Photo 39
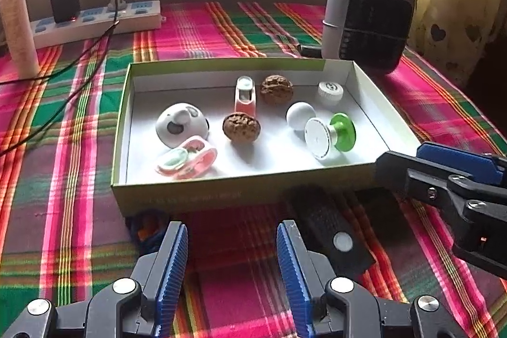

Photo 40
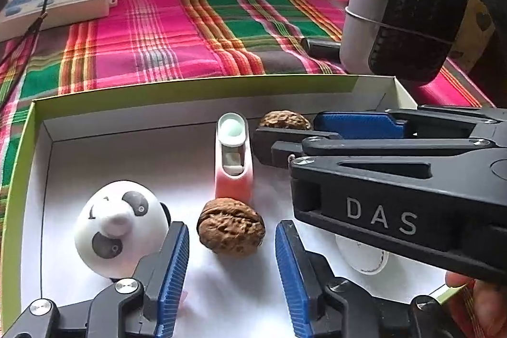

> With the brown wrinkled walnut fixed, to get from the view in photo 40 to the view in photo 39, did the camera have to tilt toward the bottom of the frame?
Yes
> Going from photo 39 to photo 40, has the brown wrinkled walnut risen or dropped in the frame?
Dropped
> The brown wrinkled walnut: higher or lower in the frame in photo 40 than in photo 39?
Lower
